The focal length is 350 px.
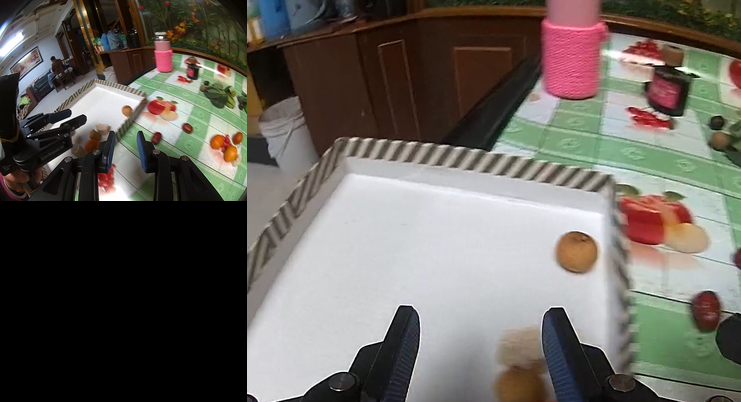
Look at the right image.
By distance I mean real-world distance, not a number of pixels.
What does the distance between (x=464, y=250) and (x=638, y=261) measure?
0.126m

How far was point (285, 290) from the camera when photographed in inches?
7.76

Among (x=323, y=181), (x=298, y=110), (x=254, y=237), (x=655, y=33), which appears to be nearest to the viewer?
(x=323, y=181)

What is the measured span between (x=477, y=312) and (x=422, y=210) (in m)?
0.097

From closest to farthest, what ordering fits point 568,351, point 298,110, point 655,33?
point 568,351, point 655,33, point 298,110

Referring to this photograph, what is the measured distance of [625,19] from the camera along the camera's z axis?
1039 millimetres

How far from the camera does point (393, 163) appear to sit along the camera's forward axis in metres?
0.276

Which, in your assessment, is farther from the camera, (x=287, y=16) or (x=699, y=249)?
(x=287, y=16)

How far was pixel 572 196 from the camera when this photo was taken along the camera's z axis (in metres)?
0.264

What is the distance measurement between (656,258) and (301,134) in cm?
173.8

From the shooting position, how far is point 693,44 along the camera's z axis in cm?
99.7

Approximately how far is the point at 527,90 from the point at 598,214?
0.260 metres

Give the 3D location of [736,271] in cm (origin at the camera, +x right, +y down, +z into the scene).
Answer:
(19.1, 5.0, 22.3)

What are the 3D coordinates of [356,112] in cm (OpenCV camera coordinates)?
(-57.9, -38.4, 138.5)

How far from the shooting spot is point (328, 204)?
0.260 m

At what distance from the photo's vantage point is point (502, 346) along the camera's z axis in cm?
16.9

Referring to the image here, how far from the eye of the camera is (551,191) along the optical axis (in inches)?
10.47

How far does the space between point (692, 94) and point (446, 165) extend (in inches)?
17.42

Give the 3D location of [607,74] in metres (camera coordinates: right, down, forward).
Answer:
(0.186, -0.210, 0.530)

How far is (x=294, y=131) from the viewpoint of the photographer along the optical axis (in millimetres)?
1520

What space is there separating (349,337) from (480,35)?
1256 mm

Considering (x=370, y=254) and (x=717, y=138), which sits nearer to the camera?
(x=370, y=254)

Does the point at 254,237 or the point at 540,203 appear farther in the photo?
the point at 254,237
